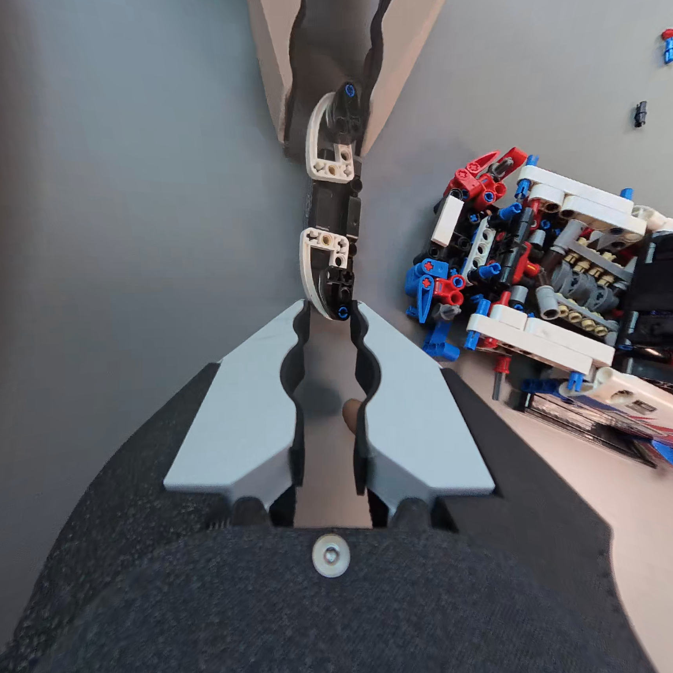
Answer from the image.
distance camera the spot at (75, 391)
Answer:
about 13.4 cm
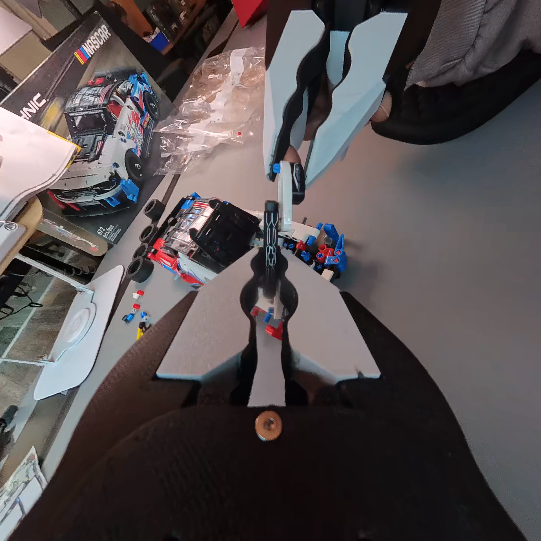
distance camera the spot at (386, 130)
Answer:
about 26.0 cm
